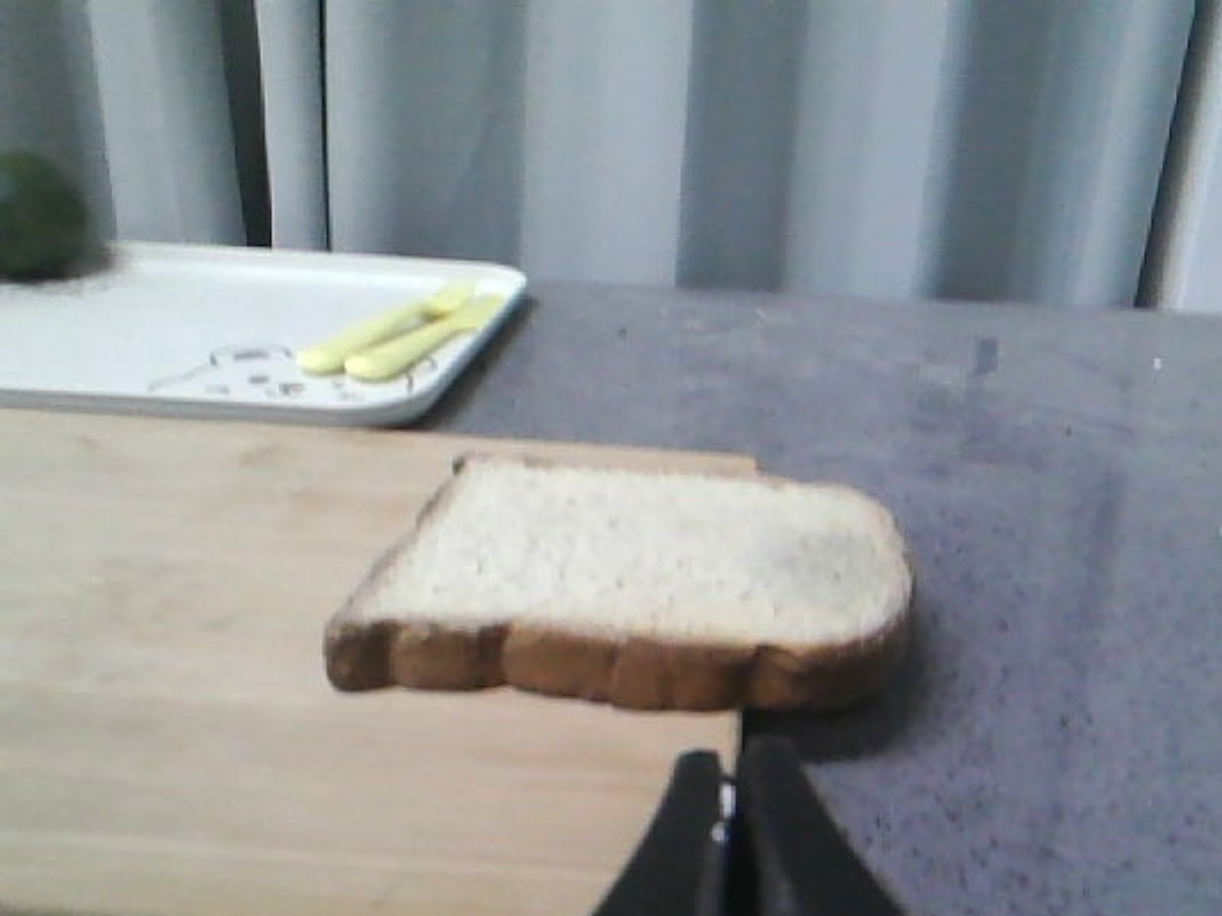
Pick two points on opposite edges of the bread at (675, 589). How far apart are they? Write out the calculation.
Physical span ≈ 13.5 cm
Endpoints: (373, 570), (908, 605)
Span in pixels = √((908 - 373)² + (605 - 570)²) = 536 px
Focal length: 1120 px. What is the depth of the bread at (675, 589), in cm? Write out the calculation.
Distance = focal length · physical span / span in pixels = 1120 · 13.5 / 536 = 28.2 cm
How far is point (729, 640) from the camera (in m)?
0.263
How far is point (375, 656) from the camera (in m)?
0.262
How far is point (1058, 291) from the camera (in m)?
0.740
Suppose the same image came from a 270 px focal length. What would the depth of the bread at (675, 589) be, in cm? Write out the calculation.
Distance = focal length · physical span / span in pixels = 270 · 13.5 / 536 = 6.8 cm
